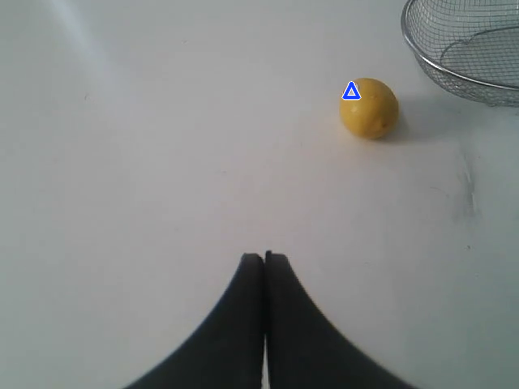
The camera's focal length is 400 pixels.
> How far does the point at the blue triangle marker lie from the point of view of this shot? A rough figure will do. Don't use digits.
Forty centimetres.
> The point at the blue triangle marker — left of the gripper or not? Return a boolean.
False
